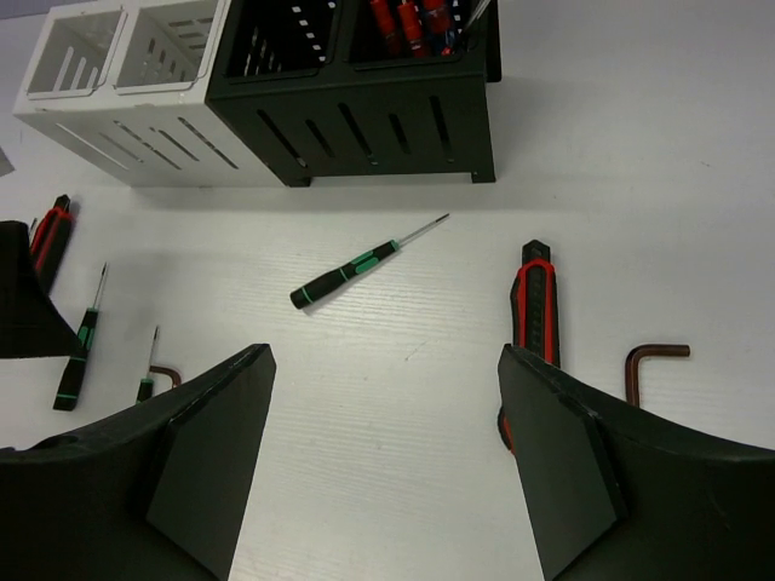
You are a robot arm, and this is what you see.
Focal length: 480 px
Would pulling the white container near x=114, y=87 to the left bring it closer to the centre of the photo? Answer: No.
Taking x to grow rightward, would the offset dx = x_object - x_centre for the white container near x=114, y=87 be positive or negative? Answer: Negative.
